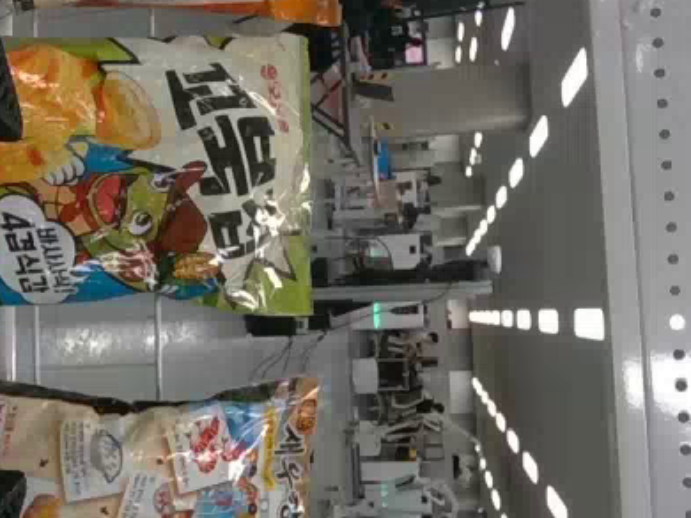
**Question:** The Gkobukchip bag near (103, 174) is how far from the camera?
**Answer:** 32.7 centimeters

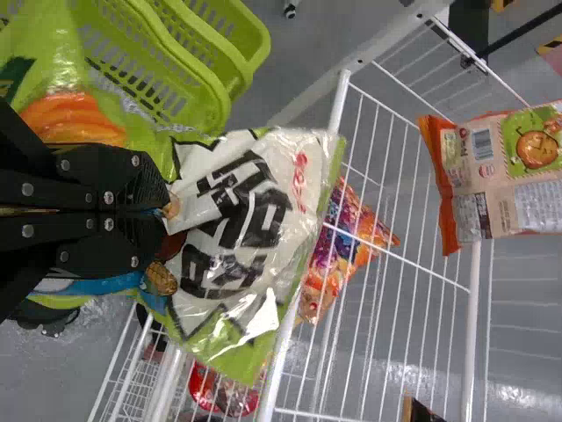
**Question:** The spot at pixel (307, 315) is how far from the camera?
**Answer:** 49.8 centimeters

